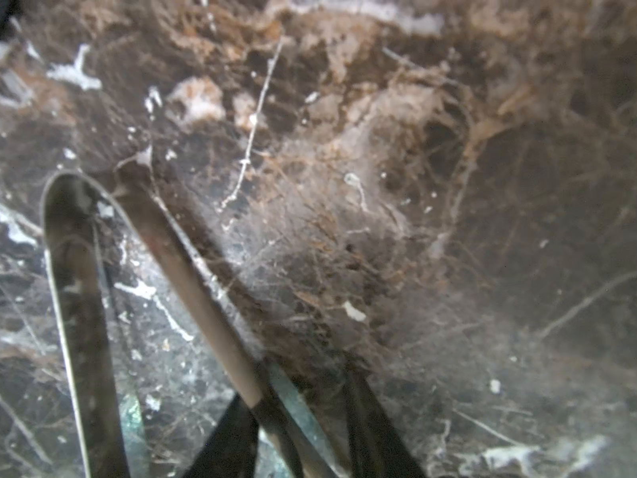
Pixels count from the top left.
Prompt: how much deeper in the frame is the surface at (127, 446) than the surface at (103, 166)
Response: The surface at (127, 446) is 26 mm farther back.

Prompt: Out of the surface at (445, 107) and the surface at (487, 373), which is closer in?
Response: That would be the surface at (445, 107).

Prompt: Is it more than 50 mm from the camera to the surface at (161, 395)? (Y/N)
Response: Y

